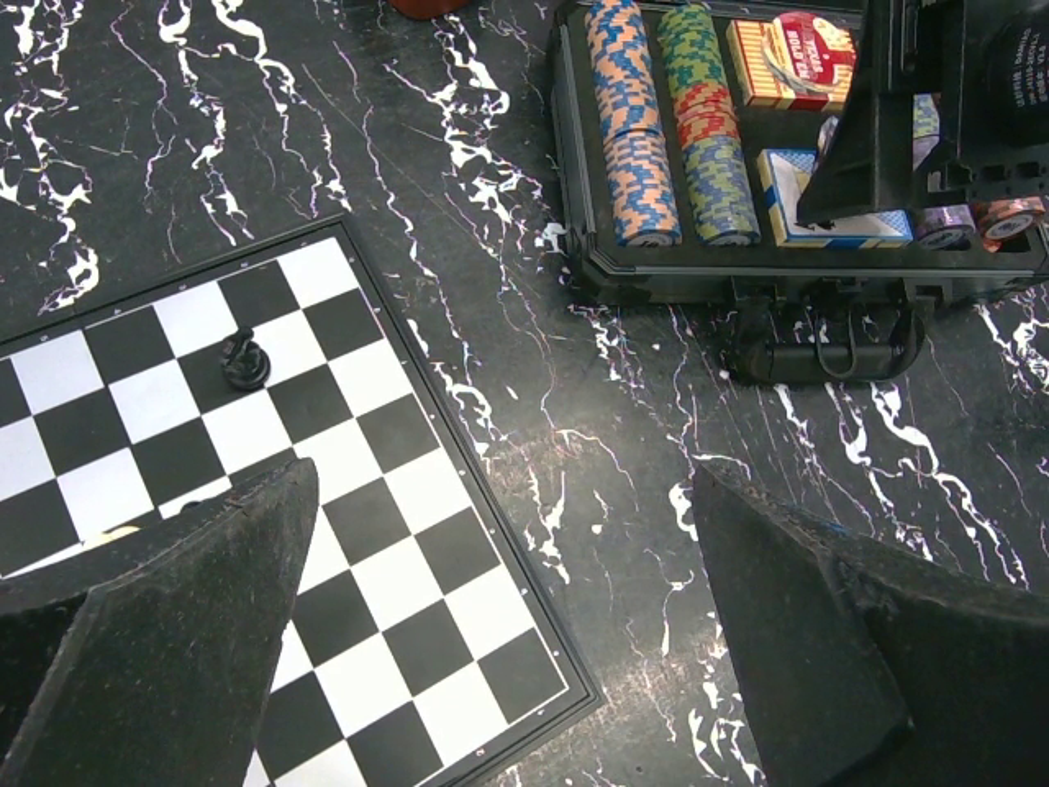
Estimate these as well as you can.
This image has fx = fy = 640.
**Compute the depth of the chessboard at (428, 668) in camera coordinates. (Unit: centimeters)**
32.0 centimeters

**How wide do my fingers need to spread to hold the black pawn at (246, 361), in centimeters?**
2.2 centimeters

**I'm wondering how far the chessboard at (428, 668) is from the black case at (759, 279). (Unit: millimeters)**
291 millimeters

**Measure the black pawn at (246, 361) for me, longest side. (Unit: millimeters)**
32 millimeters

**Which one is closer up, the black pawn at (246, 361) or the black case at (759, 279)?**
The black pawn

